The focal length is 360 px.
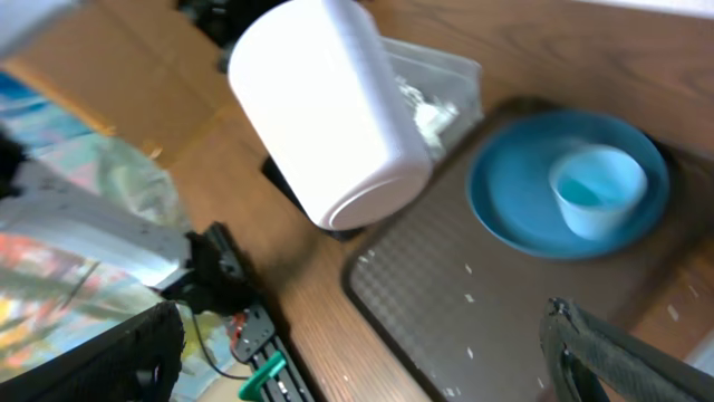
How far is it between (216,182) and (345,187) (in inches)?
29.68

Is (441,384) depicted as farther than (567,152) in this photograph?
No

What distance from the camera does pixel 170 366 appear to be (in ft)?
0.295

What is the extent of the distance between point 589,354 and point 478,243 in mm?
412

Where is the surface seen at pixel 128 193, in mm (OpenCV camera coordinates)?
(-605, -14, 969)

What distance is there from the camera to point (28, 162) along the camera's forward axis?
33.8cm

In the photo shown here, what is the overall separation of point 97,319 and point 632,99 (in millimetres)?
1478

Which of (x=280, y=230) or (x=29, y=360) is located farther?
(x=29, y=360)

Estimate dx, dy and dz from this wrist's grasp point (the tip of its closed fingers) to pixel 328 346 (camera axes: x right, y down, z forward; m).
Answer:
(-0.034, 0.167, 0.401)

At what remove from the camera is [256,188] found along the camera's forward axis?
2.458ft

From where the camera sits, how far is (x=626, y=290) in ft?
1.227

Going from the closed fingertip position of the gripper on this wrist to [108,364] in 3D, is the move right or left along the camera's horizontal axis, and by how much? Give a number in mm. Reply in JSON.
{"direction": "left", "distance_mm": 47}

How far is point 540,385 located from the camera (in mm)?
365

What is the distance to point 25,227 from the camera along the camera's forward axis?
13.11 inches

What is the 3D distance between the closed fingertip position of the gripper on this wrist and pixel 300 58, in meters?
0.106

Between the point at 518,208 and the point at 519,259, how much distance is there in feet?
0.228

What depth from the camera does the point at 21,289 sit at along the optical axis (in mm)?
999

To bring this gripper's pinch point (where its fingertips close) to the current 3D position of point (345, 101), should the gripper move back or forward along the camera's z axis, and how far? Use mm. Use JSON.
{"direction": "forward", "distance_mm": 44}

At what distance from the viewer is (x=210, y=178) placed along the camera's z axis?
847 millimetres

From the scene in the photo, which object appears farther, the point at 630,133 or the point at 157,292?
the point at 157,292

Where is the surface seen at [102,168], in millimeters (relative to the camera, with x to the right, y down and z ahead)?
(-636, -78, 908)

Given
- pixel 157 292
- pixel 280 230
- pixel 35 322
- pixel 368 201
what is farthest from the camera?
pixel 35 322

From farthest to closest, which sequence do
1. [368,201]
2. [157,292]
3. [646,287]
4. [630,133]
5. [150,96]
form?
[150,96] → [157,292] → [630,133] → [646,287] → [368,201]

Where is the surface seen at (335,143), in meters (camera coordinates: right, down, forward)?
(-0.007, -0.021, 0.137)

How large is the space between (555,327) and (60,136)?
1.074m

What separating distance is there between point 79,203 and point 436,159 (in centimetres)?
46.0

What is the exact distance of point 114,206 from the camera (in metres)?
0.407
